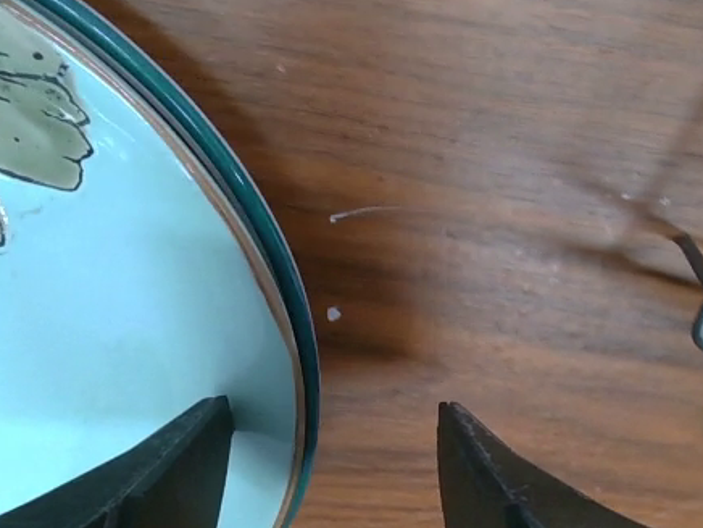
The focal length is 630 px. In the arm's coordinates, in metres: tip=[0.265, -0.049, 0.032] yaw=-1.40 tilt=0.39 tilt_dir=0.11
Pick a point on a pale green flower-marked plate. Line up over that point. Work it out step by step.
Pale green flower-marked plate: at (68, 268)
Where the gripper would land: (333, 365)
Offset right in the picture ≈ -0.057 m
Offset up in the picture ≈ 0.034 m
Picture right, in the arm's axes = (cos(yaw), sin(yaw)) = (cos(-1.40), sin(-1.40)) = (0.170, -0.985)
Picture up, in the arm's axes = (-sin(yaw), cos(yaw)) = (0.985, 0.170)
Move = offset right × picture right + offset up × picture up = -0.057 × (0.170, -0.985) + 0.034 × (0.985, 0.170) = (0.024, 0.062) m
New position = tip + move = (0.265, -0.049) + (0.024, 0.062) = (0.289, 0.013) m
Distance to move = √(0.024² + 0.062²) = 0.066 m
Lined up already (within 0.02 m)? 0.066 ≥ 0.02, so no
